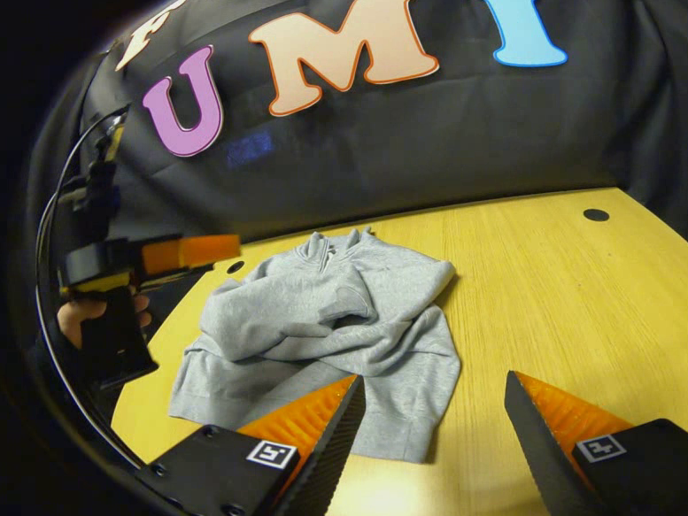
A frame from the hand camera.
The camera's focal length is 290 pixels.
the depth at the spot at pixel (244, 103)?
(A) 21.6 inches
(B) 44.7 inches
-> (A)
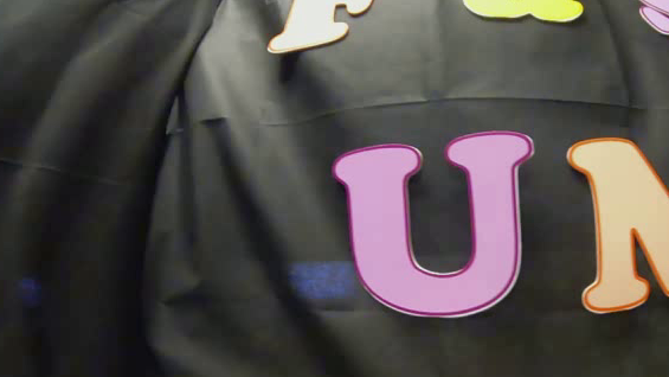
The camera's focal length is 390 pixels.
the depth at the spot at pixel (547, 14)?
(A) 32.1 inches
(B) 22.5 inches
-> (B)
